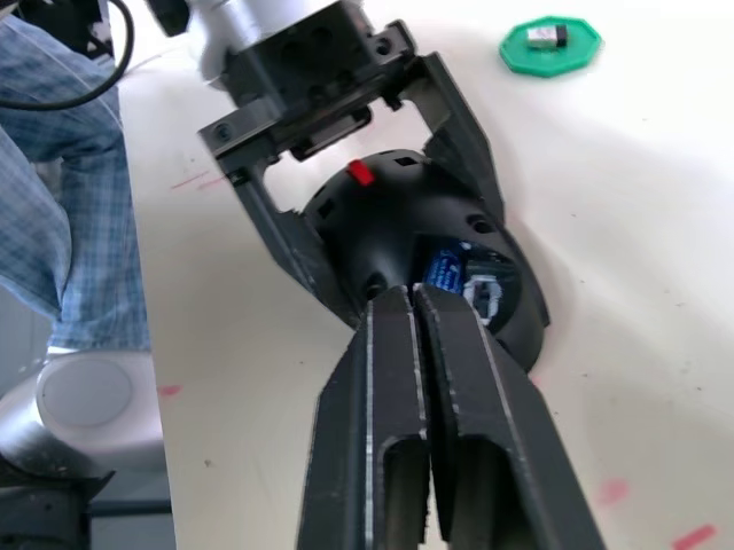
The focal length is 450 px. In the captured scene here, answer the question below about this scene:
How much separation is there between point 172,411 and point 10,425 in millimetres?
206

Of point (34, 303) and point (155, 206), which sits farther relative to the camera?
point (34, 303)

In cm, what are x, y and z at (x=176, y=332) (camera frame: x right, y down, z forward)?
(-7.8, 2.4, 17.8)

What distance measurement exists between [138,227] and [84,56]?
2.032ft

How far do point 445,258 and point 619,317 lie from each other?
0.060m

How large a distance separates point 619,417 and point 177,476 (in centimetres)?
13.8

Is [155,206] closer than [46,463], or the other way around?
[155,206]

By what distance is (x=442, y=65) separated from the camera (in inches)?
6.27

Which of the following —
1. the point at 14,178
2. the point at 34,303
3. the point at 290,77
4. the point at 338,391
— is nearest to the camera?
the point at 338,391

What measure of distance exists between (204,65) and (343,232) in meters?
0.077

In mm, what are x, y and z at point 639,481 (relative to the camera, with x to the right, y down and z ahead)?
(72, 57, 120)

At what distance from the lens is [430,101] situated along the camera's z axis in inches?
6.51

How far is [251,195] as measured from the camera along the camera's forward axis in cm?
14.9

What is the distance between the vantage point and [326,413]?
0.062 m

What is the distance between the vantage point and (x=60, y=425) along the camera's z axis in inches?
10.93

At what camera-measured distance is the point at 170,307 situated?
186 mm

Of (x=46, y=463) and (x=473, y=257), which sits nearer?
(x=473, y=257)

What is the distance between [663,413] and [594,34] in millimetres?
178

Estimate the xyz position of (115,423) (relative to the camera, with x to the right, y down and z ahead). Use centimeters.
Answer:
(-17.3, 10.2, 29.9)

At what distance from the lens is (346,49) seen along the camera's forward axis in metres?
0.140

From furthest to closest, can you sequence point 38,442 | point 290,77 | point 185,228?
point 38,442
point 185,228
point 290,77

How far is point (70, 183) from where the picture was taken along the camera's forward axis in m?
0.676

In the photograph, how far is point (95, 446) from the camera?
0.282 metres
